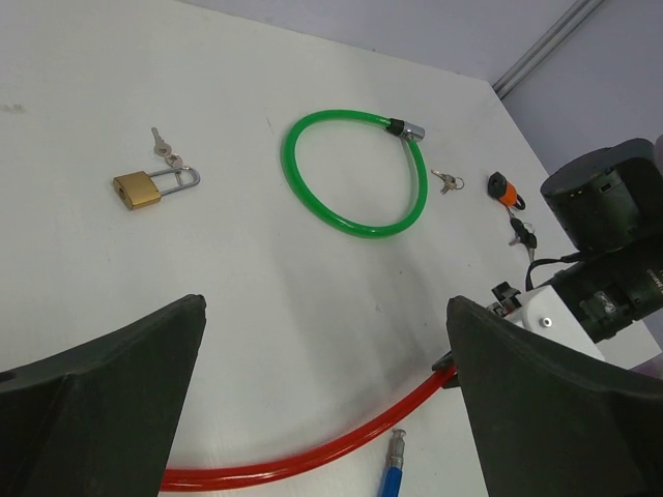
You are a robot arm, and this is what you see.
As for the point at x=267, y=465 and the point at x=224, y=172, the farther away is the point at x=224, y=172.
The point at x=577, y=155 sits 0.787 m from the camera.
Between the point at x=386, y=154 and the point at x=368, y=412, the object deeper in the scene is the point at x=386, y=154.
